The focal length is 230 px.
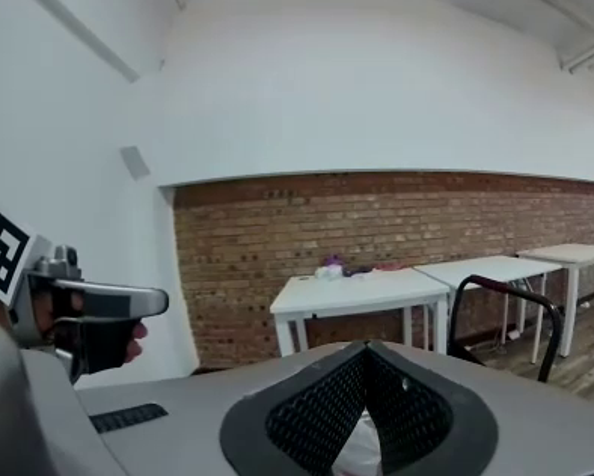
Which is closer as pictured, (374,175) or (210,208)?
(374,175)

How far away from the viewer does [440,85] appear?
123.6 centimetres

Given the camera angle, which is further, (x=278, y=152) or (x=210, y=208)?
(x=210, y=208)

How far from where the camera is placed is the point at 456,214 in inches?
54.50

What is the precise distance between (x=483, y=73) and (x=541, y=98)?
725 millimetres

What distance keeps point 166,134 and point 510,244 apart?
272.3 cm

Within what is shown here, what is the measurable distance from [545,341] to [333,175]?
2158 millimetres

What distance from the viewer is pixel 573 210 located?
1187mm

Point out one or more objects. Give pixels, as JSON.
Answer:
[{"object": "white jug", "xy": [356, 454]}]

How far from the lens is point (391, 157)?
1305 millimetres

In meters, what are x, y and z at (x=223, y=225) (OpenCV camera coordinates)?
(-0.499, -0.085, 1.593)

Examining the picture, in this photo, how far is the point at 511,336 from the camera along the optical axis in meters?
1.245

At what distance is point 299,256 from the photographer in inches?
60.30

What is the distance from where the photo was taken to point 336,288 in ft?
3.702

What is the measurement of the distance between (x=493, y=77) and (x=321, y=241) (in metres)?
1.963

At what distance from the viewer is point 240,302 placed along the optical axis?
160.0cm

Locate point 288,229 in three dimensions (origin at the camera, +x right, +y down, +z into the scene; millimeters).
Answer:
(-56, -54, 1535)
